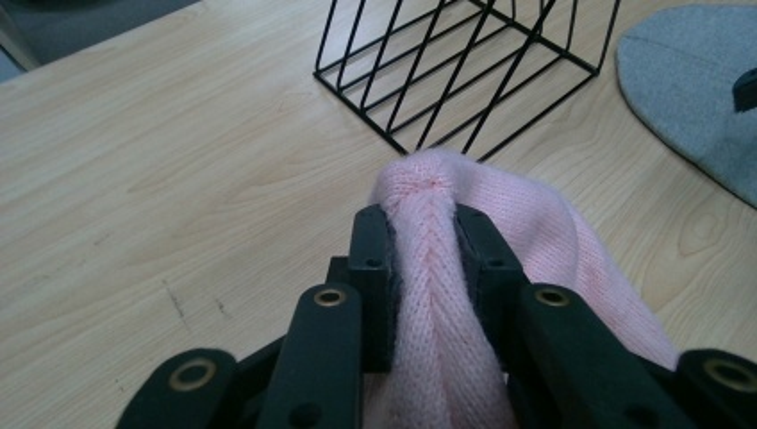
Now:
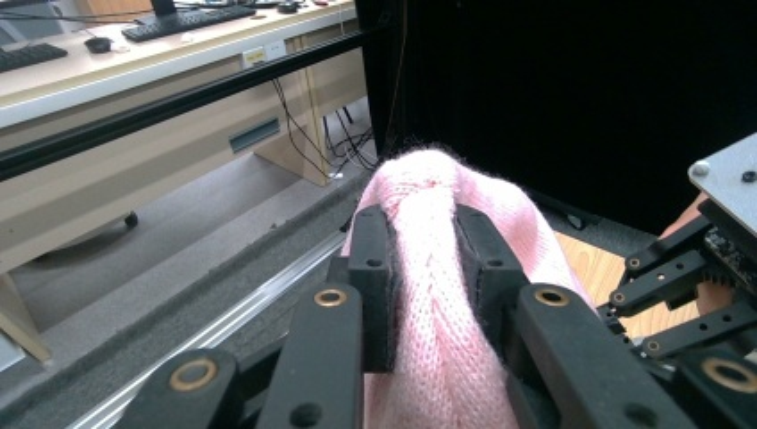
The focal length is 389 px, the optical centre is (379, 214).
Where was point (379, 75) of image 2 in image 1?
out of view
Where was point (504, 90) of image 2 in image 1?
out of view
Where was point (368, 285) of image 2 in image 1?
on the gripper
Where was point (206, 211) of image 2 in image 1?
out of view
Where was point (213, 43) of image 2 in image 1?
out of view
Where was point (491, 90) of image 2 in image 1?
out of view
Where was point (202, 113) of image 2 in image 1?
out of view
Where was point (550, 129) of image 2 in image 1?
out of view
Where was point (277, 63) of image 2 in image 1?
out of view
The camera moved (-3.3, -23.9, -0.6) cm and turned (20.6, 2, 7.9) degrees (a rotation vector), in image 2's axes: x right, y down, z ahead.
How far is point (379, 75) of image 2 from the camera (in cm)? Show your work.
Same point in image 1: out of view, so can't triangulate
Estimated depth ≈ 140.5 cm
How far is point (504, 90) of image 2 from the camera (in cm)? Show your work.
Same point in image 1: out of view, so can't triangulate
Estimated depth ≈ 135.1 cm
